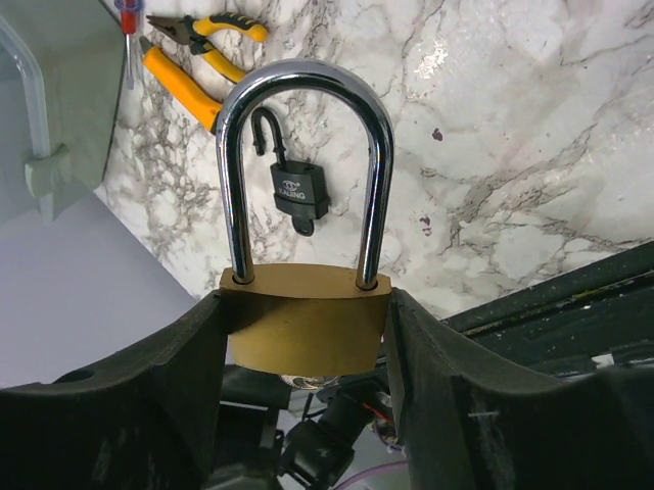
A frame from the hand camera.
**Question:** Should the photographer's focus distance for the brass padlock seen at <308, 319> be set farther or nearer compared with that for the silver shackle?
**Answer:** farther

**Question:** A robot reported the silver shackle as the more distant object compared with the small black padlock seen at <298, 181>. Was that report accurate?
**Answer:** no

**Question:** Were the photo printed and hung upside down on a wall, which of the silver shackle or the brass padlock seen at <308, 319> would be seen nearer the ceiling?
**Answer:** the brass padlock

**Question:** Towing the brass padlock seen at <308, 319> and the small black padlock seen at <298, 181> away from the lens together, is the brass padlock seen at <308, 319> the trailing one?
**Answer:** yes

